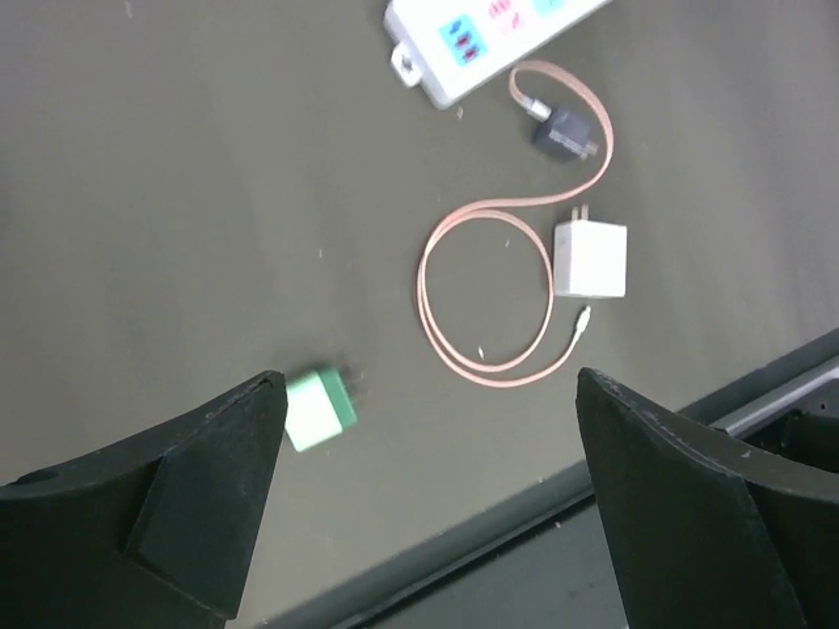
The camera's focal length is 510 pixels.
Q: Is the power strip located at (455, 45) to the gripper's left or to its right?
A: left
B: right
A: B
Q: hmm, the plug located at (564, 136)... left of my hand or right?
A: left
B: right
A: B
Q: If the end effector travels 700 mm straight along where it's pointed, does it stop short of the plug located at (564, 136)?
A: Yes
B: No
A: B
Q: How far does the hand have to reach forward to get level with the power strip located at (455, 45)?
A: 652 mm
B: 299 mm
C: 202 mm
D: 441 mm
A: B
